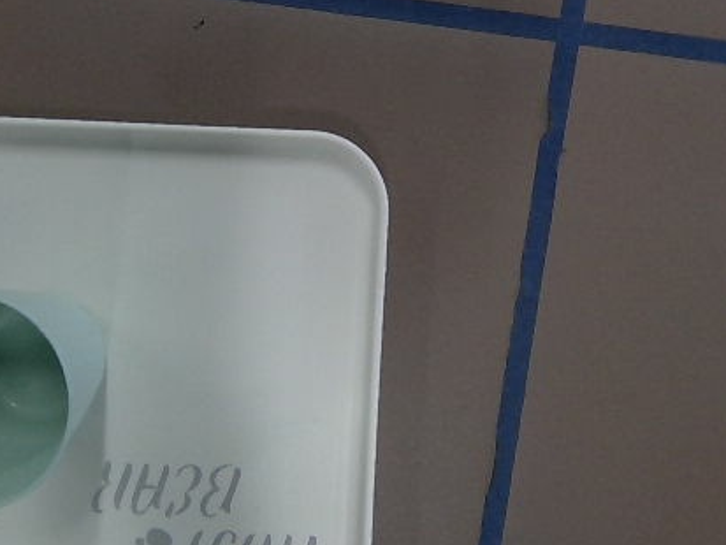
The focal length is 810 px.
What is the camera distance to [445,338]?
14.34 inches

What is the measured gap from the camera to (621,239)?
36.6cm

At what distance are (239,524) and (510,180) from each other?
194 millimetres

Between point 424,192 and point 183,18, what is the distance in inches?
5.11

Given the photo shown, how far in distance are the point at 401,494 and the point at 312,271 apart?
10.8 centimetres

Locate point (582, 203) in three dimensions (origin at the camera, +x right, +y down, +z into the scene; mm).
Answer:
(96, -31, 364)

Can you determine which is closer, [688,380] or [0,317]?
[0,317]

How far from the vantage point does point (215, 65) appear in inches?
13.73

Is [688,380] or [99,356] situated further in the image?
[688,380]

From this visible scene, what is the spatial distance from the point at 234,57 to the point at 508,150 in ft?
0.415

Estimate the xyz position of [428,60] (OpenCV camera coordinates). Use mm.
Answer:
(28, -92, 355)

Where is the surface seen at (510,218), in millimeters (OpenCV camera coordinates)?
(64, -24, 362)

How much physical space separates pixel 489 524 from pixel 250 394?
0.400ft

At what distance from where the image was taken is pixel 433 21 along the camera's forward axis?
13.93 inches

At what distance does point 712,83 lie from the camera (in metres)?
0.364

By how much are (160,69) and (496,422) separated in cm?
21.5

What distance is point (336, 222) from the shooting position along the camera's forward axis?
355 millimetres

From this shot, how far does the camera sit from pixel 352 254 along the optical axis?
1.168 ft

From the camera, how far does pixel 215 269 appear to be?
1.161ft

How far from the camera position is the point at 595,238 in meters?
0.365
